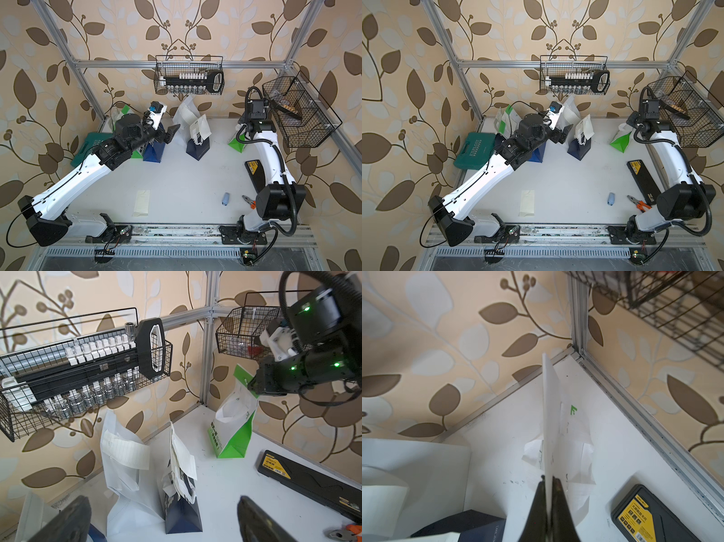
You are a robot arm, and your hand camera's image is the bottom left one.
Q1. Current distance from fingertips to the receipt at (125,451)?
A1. 34.8 centimetres.

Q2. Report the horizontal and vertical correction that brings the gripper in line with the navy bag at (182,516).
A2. Right 4.8 centimetres, then down 30.4 centimetres.

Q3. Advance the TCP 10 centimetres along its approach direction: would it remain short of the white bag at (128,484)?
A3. Yes.

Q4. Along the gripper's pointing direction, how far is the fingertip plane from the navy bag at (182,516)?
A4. 18.4 centimetres.

